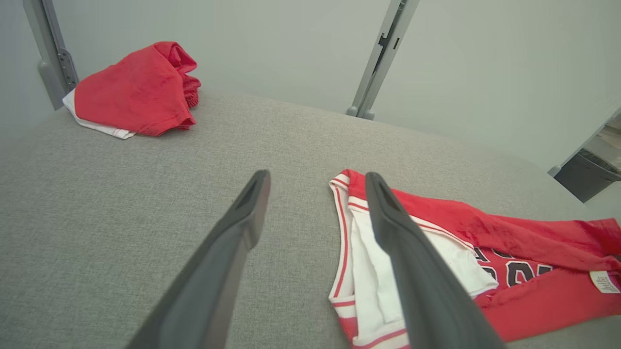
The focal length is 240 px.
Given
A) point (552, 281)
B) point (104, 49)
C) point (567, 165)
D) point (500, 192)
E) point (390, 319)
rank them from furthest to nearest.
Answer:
point (567, 165) → point (104, 49) → point (500, 192) → point (552, 281) → point (390, 319)

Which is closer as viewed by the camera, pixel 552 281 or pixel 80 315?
pixel 80 315

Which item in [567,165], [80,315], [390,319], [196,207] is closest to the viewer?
[80,315]

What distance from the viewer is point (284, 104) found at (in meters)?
0.496

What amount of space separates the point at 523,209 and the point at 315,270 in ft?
1.349

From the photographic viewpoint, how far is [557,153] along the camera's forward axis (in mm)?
1040

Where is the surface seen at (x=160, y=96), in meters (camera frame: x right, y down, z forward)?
(-0.203, -0.096, 0.317)

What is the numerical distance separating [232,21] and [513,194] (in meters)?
0.838

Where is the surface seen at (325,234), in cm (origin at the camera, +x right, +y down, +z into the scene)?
(1.8, 7.7, 26.7)

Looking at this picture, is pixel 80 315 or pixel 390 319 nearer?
pixel 80 315

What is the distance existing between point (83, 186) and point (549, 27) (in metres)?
1.242

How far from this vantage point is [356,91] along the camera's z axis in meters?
0.872

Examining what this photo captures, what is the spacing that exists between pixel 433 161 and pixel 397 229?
0.427 m

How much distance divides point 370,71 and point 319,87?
0.187 metres

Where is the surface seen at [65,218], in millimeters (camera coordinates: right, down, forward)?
(-233, 50, 214)

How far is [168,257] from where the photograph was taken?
212 millimetres

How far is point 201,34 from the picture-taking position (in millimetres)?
724

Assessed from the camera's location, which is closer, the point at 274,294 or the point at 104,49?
the point at 274,294

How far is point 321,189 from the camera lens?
31.5 centimetres

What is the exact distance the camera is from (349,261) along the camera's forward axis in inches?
9.84

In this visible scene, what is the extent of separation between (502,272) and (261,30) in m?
0.811

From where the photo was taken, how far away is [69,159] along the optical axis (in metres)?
0.263

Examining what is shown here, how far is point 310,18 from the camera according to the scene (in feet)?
2.339
